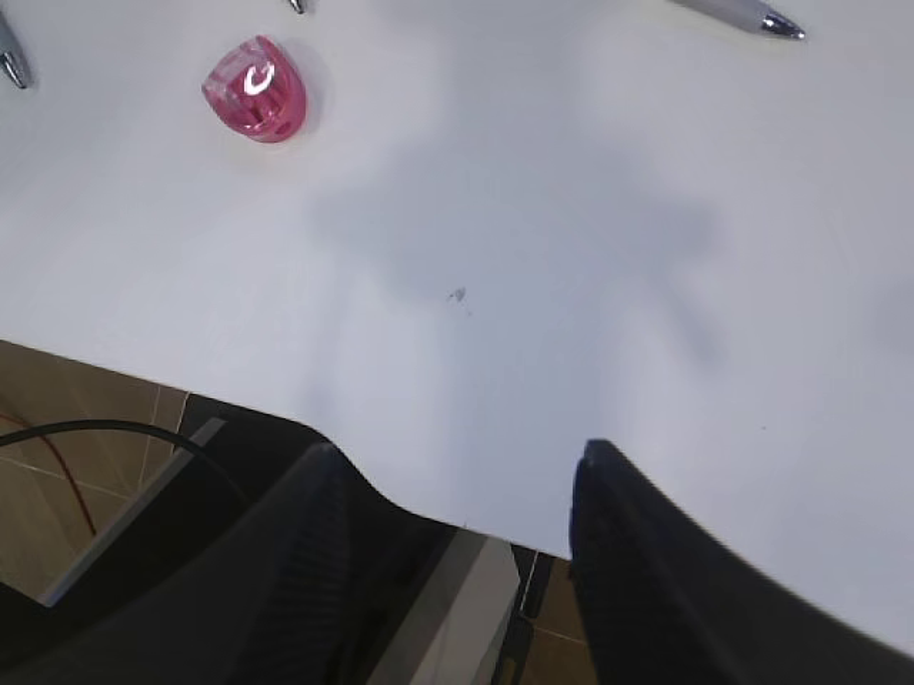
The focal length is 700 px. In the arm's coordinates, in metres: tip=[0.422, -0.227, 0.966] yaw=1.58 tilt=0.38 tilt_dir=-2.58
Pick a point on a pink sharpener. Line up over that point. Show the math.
Pink sharpener: at (254, 89)
Spot straight below the gripper: (531, 330)
Error right in the image ≈ -0.115 m
Error up in the image ≈ 0.101 m
Image right, in the arm's axes = (cos(yaw), sin(yaw)) = (cos(1.58), sin(1.58)) = (-0.009, 1.000)
Image up, in the arm's axes = (-sin(yaw), cos(yaw)) = (-1.000, -0.009)
Move = error right * image right + error up * image up = -0.115 * (-0.009, 1.000) + 0.101 * (-1.000, -0.009) = (-0.100, -0.116) m
Target = tip + move = (0.422, -0.227) + (-0.100, -0.116) = (0.322, -0.343) m
Distance to move = sqrt((-0.100)^2 + (-0.116)^2) = 0.153 m
Already lined up (within 0.02 m)? 0.153 >= 0.02, so no
